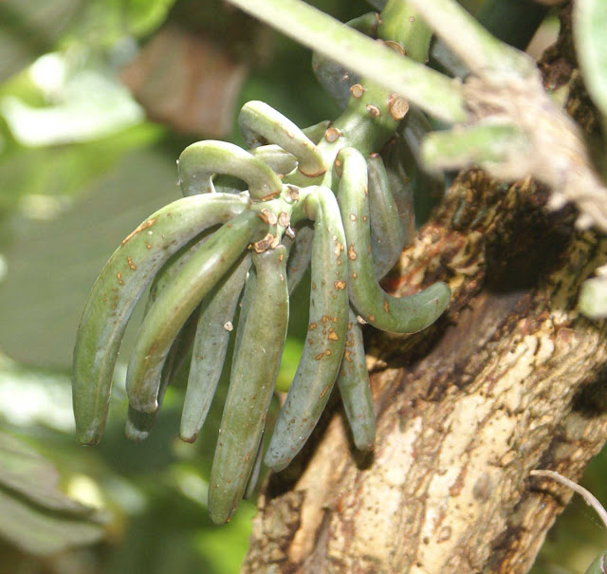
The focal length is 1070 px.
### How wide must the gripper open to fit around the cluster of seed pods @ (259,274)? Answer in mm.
roughly 114 mm

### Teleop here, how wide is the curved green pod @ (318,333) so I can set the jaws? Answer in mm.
roughly 15 mm

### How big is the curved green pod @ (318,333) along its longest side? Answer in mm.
roughly 114 mm

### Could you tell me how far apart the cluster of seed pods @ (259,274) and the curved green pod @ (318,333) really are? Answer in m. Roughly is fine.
roughly 0.03 m

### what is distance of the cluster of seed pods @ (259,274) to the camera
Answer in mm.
roughly 429 mm

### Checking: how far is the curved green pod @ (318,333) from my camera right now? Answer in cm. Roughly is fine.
roughly 43 cm

